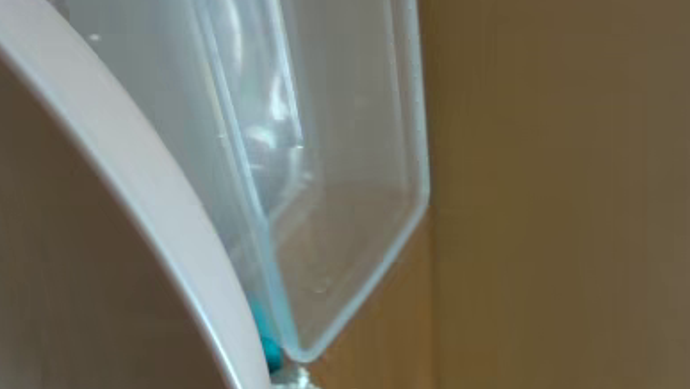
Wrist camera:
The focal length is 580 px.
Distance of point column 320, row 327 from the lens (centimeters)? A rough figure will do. 34
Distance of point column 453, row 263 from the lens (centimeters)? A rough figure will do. 77
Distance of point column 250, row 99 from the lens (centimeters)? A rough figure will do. 40
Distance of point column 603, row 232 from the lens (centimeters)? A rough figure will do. 66
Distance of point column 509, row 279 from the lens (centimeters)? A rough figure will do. 74
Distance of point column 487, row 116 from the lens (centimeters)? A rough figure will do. 67
